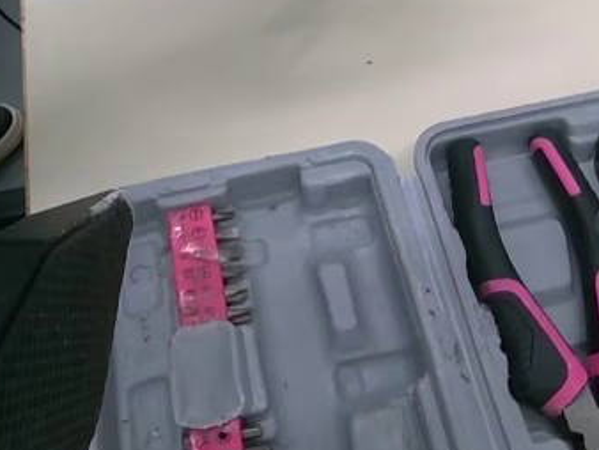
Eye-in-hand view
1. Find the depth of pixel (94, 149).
29 centimeters.
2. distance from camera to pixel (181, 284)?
24 centimeters.
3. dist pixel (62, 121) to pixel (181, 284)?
11 centimeters.
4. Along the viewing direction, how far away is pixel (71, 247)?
8 centimeters.
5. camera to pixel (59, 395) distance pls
8 centimeters.
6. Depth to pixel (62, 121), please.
30 centimeters.
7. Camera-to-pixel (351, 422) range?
22 centimeters.
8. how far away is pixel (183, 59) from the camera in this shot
31 centimeters.
